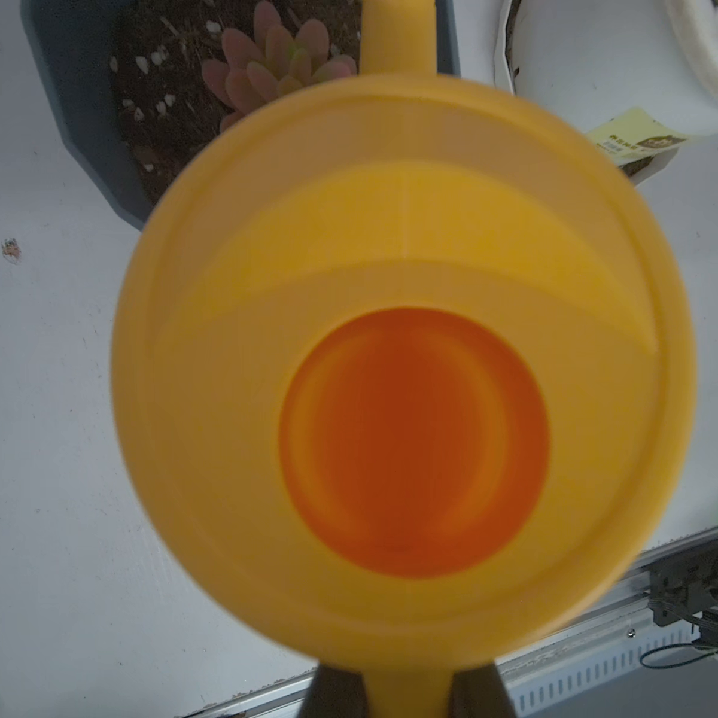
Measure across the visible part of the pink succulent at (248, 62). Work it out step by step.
Physical size ≈ 5.8 cm
Endpoints: (204, 82), (327, 29)
Size in the image = sqrt((327 - 204)^2 + (82 - 29)^2) = 134 px
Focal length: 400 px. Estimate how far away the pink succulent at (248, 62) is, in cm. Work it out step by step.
Distance = focal length * physical size / size in the image = 400 * 5.8 / 134 = 17.3 cm
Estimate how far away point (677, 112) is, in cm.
19.8
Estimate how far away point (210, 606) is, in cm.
31.1
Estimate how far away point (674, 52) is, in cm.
17.6
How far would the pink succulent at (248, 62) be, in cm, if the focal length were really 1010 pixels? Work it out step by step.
Distance = focal length * physical size / size in the image = 1010 * 5.8 / 134 = 43.7 cm
